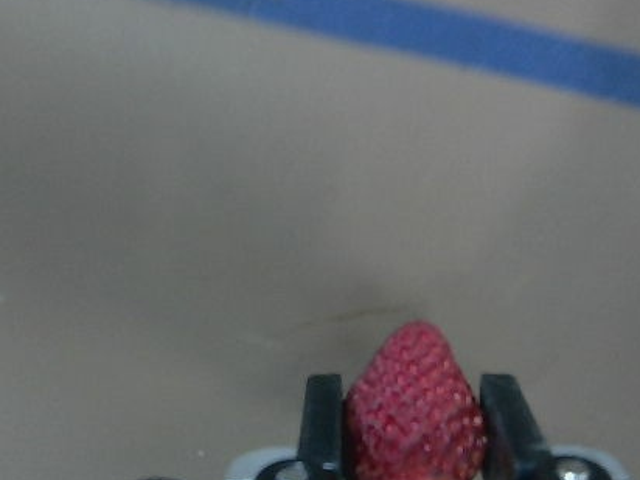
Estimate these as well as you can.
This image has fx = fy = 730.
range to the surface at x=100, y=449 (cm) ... 17.6
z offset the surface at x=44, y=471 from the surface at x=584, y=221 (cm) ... 2.9
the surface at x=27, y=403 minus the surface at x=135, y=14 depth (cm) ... 3.3
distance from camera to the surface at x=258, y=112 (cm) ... 14.6
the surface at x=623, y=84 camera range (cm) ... 14.0
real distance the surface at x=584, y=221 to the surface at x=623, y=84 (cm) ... 2.9
